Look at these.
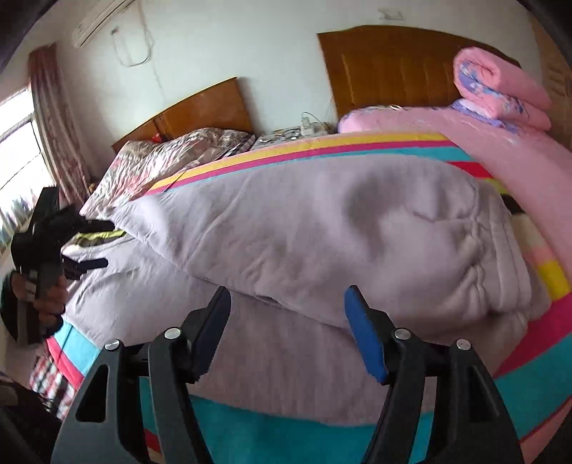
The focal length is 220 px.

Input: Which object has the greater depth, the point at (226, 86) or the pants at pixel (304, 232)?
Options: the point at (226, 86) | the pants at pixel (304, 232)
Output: the point at (226, 86)
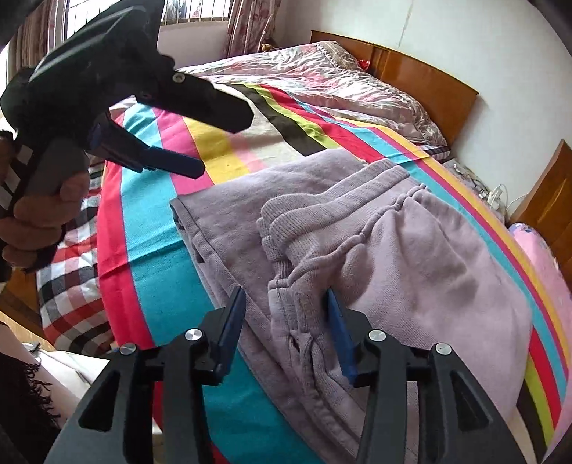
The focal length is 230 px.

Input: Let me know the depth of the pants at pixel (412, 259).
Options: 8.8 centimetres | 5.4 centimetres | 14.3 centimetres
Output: 14.3 centimetres
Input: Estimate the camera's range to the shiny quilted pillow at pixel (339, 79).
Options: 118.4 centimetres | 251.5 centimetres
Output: 118.4 centimetres
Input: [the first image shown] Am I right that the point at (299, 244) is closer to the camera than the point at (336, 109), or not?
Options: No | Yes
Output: Yes
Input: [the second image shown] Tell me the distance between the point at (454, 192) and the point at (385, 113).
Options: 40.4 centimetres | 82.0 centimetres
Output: 82.0 centimetres
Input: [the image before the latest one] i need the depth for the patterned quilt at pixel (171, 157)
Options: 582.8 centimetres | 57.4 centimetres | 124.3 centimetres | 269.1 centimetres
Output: 124.3 centimetres
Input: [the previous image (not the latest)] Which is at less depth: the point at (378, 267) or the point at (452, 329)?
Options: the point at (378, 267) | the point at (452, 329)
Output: the point at (452, 329)
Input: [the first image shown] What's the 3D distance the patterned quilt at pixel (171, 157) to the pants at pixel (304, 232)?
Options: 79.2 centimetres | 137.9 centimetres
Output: 137.9 centimetres
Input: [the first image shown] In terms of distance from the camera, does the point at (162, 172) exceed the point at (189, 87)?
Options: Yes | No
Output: No
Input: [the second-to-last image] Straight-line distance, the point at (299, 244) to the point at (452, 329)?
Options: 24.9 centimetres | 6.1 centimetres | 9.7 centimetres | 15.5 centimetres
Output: 15.5 centimetres
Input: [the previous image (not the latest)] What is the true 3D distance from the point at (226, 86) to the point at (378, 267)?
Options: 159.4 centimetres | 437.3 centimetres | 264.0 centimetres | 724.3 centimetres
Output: 159.4 centimetres
